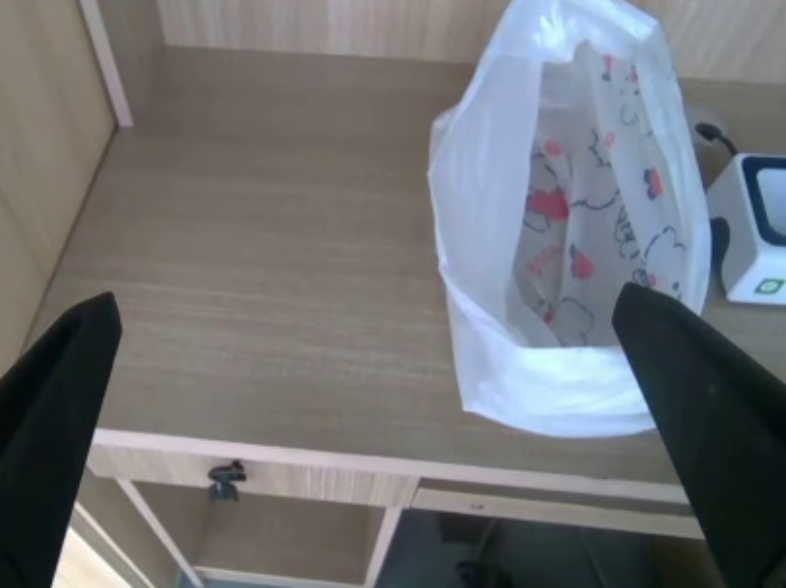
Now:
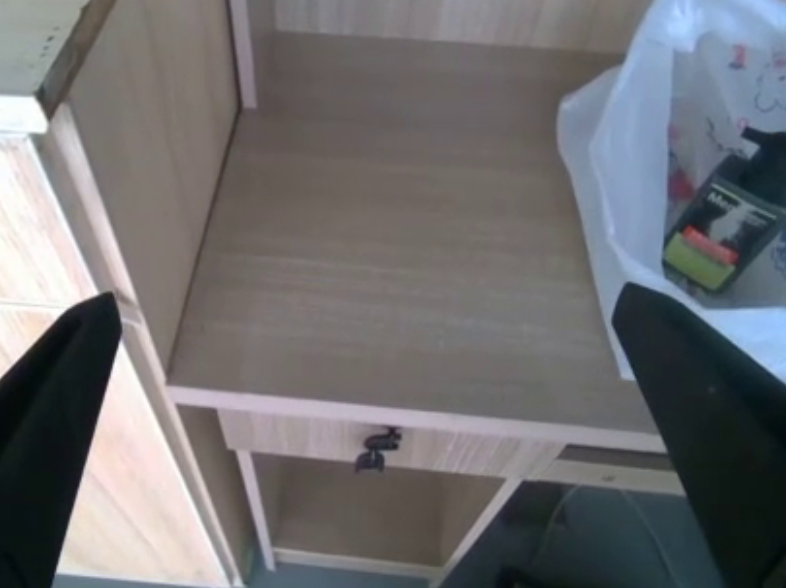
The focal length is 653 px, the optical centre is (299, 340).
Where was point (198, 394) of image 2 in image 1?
hidden
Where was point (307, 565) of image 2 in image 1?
[236, 582]
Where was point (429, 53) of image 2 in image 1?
[320, 67]
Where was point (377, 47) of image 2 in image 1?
[268, 62]
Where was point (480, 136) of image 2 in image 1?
[359, 154]
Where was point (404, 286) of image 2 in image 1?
[257, 311]
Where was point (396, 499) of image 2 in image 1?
[323, 516]
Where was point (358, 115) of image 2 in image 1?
[237, 132]
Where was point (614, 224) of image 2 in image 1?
[454, 249]
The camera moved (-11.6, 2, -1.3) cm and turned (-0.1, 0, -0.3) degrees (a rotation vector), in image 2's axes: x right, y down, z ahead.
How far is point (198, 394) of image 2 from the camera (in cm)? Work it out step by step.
Same point in image 1: hidden, so can't triangulate
Depth ≈ 47.2 cm
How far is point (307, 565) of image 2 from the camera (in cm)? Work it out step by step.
Same point in image 1: (236, 582)
Lens distortion: small
Without the rotation = (236, 582) rotated by (0.1, 0, 0.3) degrees = (235, 580)
Parallax in x = 235 - 307 = -72 px
Pixels from centre = 235 - 299 = -64 px
Depth = (focal length × move right - pixels from centre × move ahead) / parallax = (653 × (-11.6) - (-64) × (-1.3)) / (-72) = (-7574.8 - 83.2) / (-72) = -7658 / (-72) = 106.4 cm
